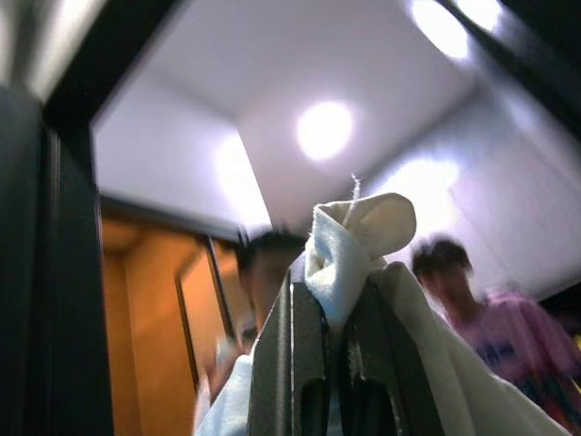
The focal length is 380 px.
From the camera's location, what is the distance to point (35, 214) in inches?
31.98

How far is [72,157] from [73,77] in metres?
0.186

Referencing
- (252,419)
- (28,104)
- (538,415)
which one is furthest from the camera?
(28,104)

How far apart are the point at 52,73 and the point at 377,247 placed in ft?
3.395

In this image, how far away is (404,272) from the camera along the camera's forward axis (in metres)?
0.096

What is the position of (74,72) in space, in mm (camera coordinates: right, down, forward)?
(-497, -337, 873)

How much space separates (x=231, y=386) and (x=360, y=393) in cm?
3.5

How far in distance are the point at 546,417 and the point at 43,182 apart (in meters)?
0.978

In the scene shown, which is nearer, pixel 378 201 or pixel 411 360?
pixel 411 360

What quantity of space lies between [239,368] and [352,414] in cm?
3.0

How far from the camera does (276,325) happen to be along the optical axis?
78 millimetres

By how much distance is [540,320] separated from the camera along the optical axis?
125.9cm

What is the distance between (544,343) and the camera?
1.225 metres

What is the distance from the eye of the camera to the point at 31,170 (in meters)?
0.835

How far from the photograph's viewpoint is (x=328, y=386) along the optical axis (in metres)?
0.072

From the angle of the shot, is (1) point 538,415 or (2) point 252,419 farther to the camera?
(1) point 538,415

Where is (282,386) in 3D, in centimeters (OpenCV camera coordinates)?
(-0.1, 3.0, 6.8)

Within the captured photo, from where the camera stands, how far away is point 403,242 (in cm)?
10.4

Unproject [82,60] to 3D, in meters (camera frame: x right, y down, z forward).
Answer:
(-0.472, -0.357, 0.858)

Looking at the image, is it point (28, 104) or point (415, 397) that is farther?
point (28, 104)

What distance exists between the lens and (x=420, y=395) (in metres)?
0.068

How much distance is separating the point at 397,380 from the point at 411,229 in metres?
0.047

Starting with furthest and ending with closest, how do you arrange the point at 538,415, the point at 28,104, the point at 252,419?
the point at 28,104, the point at 538,415, the point at 252,419
